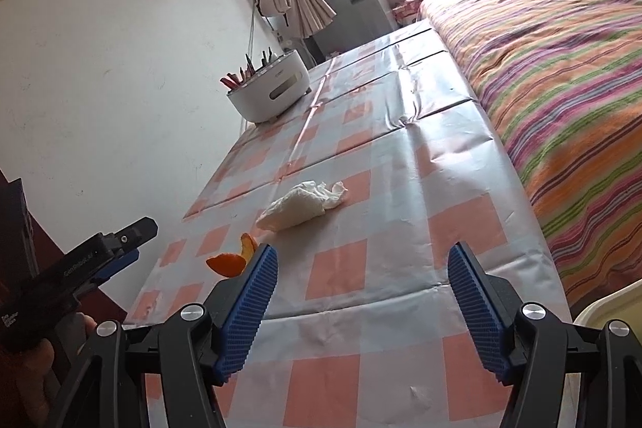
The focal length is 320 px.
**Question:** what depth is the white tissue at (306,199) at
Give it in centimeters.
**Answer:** Maybe 33 cm.

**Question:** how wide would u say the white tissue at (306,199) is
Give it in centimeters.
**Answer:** It measures about 4 cm.

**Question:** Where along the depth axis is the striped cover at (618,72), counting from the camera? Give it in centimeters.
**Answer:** Depth: 26 cm.

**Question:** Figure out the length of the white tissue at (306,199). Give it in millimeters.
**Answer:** My estimate is 107 mm.

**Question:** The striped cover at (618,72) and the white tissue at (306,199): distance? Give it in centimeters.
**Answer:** ~39 cm

